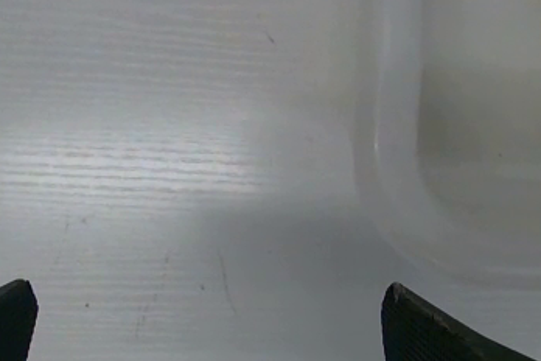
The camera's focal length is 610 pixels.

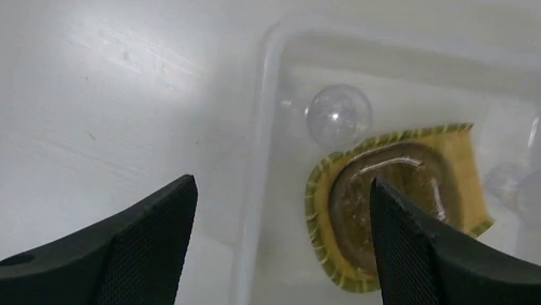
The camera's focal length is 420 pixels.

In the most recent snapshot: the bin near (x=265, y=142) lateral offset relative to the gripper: 30 millimetres left
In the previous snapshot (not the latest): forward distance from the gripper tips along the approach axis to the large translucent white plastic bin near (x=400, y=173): 40 millimetres
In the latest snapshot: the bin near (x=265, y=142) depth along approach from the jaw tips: 204 millimetres
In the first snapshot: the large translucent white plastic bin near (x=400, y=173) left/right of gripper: right
